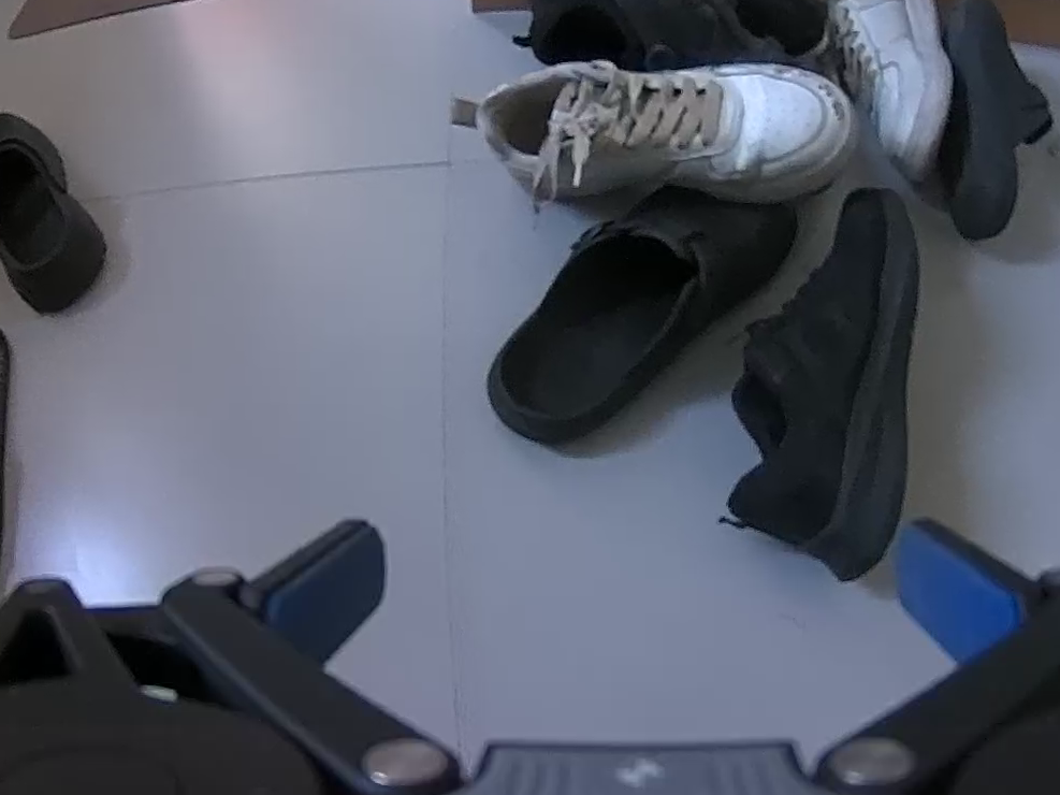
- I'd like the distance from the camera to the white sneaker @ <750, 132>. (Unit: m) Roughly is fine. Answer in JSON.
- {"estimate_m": 0.54}
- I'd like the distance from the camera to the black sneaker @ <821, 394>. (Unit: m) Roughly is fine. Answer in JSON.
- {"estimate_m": 0.49}
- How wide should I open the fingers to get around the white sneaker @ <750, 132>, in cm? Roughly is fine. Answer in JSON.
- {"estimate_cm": 8}
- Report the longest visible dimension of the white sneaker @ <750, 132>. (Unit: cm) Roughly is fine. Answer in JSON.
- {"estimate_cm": 27}
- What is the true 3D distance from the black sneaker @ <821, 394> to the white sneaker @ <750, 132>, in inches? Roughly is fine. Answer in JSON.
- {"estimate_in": 7}
